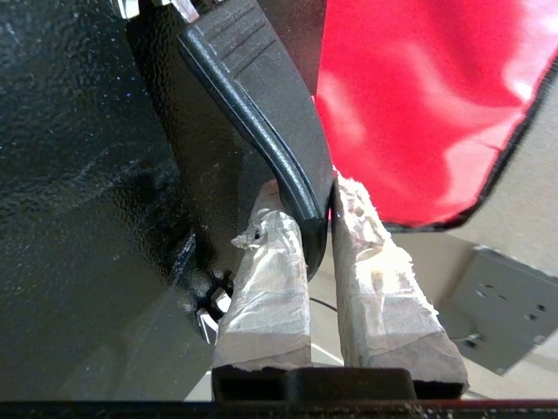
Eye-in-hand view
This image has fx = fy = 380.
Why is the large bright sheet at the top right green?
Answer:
It isn't green; it's red.
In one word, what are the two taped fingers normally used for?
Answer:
Gripping
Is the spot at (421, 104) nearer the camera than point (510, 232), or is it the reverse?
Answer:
The spot at (421, 104)
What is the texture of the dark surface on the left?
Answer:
It is glossy with a fine, bumpy texture.
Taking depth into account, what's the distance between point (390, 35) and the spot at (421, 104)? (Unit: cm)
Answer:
4.9 cm
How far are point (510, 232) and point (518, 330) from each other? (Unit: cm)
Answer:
12.4 cm
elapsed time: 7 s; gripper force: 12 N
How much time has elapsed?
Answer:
The elapsed time is 7 s.
